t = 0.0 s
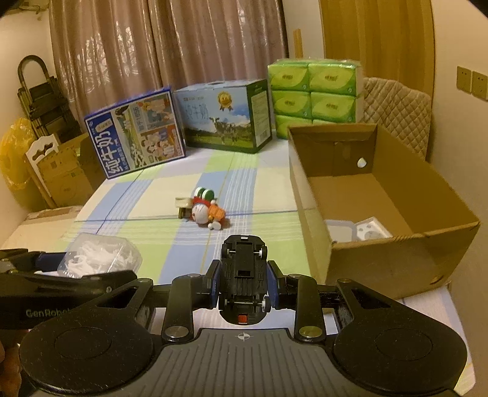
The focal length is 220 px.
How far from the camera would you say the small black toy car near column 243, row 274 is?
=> 13cm.
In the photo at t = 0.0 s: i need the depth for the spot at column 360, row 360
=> 4cm.
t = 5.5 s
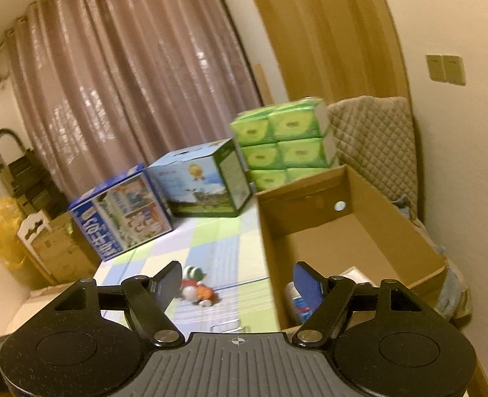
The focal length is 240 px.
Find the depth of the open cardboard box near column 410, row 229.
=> 28cm.
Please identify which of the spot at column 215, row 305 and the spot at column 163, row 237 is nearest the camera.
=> The spot at column 215, row 305.
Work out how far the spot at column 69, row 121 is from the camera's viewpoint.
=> 146cm.
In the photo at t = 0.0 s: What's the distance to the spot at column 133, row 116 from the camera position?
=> 57cm.
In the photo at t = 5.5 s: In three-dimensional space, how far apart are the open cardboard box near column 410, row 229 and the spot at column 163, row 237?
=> 69cm.
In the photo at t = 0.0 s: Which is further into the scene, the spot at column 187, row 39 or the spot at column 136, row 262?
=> The spot at column 187, row 39.
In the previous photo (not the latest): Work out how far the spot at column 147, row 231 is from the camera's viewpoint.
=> 45cm.
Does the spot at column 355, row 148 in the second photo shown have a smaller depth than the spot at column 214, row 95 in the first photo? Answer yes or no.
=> No.
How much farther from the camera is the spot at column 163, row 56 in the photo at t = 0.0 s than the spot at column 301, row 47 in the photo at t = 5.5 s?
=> 53cm.
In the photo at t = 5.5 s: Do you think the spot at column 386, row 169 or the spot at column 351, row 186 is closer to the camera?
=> The spot at column 351, row 186.
